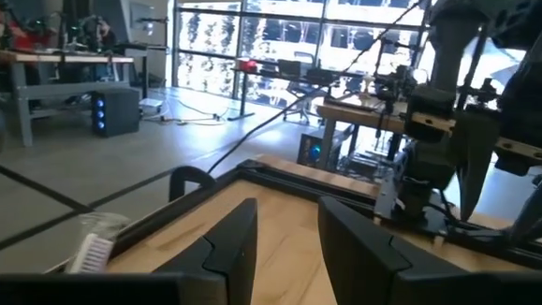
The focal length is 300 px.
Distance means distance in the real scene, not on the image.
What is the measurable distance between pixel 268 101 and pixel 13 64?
3.224 m

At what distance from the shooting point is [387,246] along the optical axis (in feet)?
0.229

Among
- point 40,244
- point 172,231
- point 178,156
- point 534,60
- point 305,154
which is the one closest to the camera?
point 534,60

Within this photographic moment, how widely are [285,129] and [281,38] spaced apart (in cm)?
152.4

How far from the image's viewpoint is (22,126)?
2.824 m

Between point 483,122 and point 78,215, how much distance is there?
2286mm

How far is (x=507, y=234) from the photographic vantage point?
53.1 centimetres

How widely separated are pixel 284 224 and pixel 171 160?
2676mm

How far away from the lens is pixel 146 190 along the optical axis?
2387 mm

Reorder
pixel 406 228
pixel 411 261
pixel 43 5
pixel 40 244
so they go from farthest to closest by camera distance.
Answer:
1. pixel 43 5
2. pixel 40 244
3. pixel 406 228
4. pixel 411 261

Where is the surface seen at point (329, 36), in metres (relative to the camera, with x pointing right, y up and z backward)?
(0.883, 1.738, -4.561)

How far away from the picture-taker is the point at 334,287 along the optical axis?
0.297 feet

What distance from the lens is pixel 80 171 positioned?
2.550 meters

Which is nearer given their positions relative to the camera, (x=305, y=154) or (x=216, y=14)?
(x=305, y=154)

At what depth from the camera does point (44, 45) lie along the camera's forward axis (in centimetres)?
305.6

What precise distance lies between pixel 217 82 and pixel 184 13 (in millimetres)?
1332

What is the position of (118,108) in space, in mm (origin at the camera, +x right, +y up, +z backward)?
(-1747, 498, -3403)

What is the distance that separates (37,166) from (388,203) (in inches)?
116.90

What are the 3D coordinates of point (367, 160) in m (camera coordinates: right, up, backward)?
(0.886, -0.073, -2.812)

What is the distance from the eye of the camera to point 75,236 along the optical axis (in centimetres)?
175.9

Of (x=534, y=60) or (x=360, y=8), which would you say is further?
(x=360, y=8)

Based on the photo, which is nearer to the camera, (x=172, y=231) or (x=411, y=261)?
(x=411, y=261)

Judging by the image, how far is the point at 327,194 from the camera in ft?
2.106
